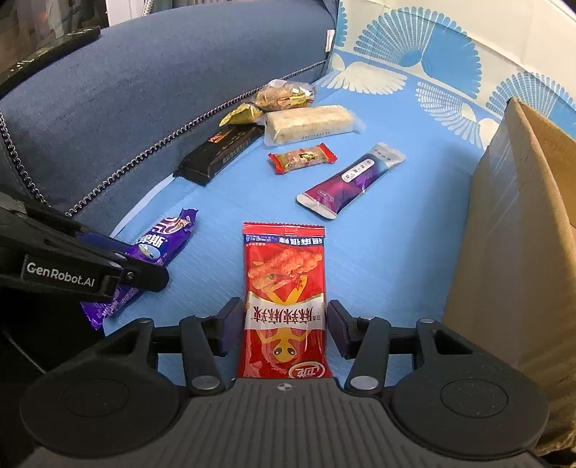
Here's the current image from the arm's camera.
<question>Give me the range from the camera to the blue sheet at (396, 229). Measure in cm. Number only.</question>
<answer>23.1</answer>
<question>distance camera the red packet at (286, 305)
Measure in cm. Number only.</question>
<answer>14.8</answer>
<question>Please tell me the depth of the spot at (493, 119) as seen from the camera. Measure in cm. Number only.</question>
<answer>38.3</answer>
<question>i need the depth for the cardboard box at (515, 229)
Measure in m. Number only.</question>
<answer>0.130</answer>
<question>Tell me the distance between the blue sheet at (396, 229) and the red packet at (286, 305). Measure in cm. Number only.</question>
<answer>13.8</answer>
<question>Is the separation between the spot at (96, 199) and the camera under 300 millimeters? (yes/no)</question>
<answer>yes</answer>
